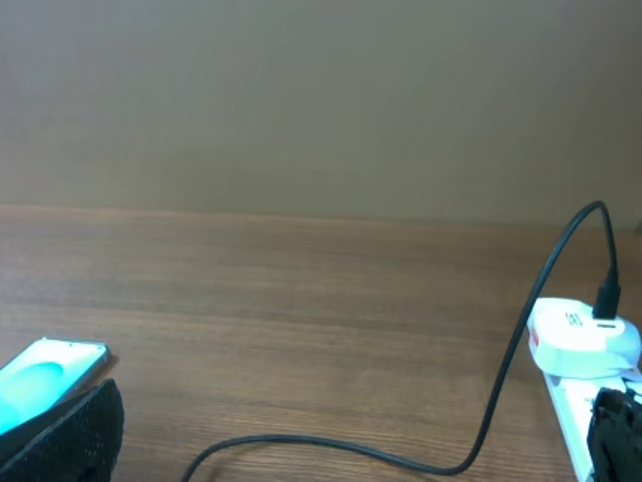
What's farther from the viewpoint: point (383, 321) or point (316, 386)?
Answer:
Point (383, 321).
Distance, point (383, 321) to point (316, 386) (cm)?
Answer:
~10.0 centimeters.
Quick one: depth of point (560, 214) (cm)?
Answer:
~60.5 centimeters.
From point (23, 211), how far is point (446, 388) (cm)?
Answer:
~61.4 centimeters.
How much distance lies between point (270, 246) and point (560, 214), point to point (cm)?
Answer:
~37.2 centimeters.
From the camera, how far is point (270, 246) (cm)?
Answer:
~57.4 centimeters.
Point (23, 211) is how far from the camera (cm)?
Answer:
~68.5 centimeters.
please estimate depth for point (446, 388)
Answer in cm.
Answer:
~35.6 centimeters.
